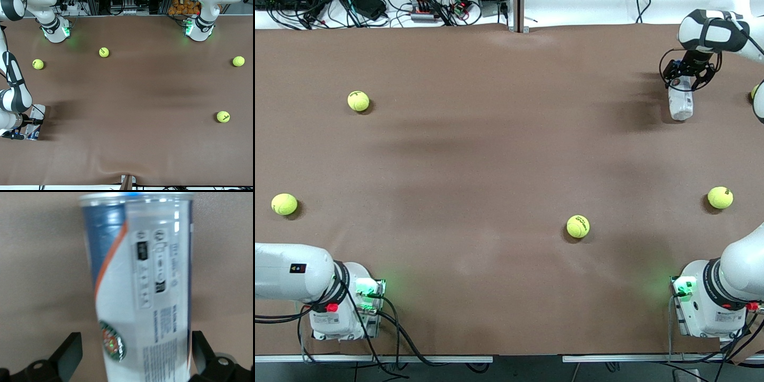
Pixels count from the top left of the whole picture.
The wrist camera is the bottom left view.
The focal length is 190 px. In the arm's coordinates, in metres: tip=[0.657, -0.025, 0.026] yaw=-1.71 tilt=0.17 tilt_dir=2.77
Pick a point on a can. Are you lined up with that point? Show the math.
Can: pixel (139, 280)
Spot straight below the gripper: (137, 334)
Error right in the picture ≈ 0.006 m
Error up in the picture ≈ 0.063 m
Picture right, in the arm's axes = (cos(yaw), sin(yaw)) = (cos(-1.71), sin(-1.71)) = (-0.139, -0.990)
Picture up, in the arm's axes = (-sin(yaw), cos(yaw)) = (0.990, -0.139)
Move = error right × picture right + error up × picture up = 0.006 × (-0.139, -0.990) + 0.063 × (0.990, -0.139) = (0.062, -0.015) m
Goal = tip + move = (0.657, -0.025) + (0.062, -0.015) = (0.719, -0.040) m
Length of the move = √(0.062² + (-0.015)²) = 0.064 m
Lined up (within 0.02 m)? 0.064 ≥ 0.02, so no
